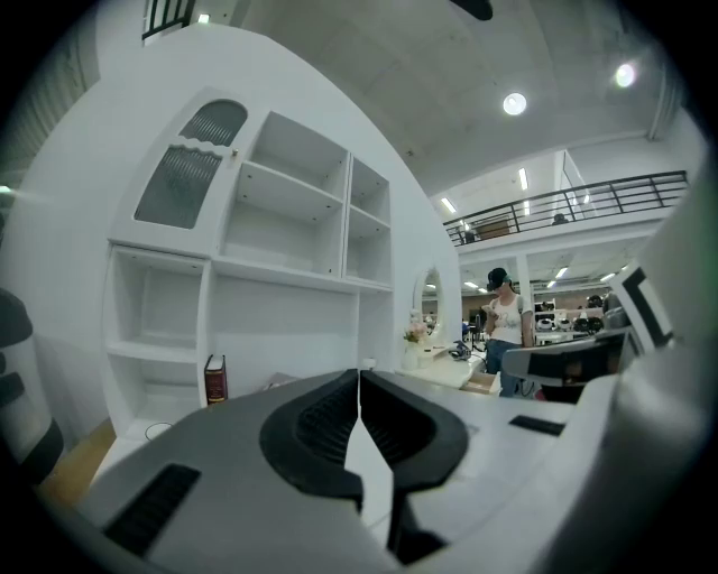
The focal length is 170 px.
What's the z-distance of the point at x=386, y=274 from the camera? ~0.83m
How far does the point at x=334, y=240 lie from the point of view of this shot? ~0.66m
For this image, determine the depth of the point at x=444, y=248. ~2.04m
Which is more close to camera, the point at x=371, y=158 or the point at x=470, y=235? the point at x=371, y=158
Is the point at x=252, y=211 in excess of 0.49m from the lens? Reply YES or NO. YES
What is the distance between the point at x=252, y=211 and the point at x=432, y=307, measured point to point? ~1.77m
